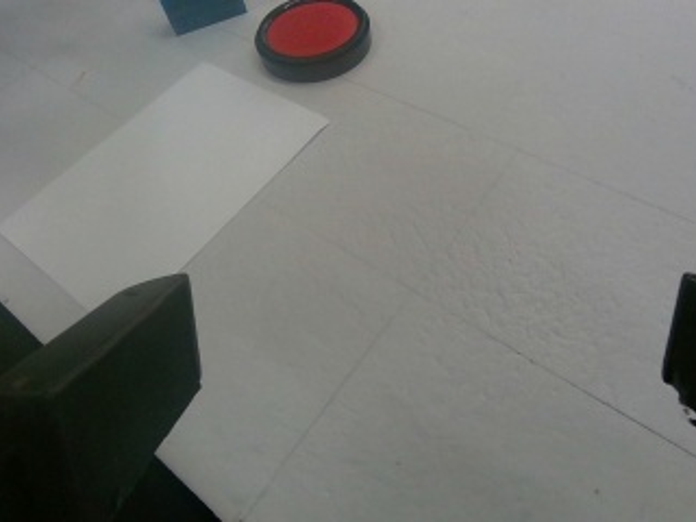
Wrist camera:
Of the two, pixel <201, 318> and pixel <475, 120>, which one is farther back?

pixel <475, 120>

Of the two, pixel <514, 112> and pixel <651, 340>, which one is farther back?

pixel <514, 112>

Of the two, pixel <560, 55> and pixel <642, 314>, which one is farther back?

pixel <560, 55>

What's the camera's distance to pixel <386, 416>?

roughly 17.2 centimetres

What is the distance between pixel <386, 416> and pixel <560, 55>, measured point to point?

roughly 21.7 centimetres

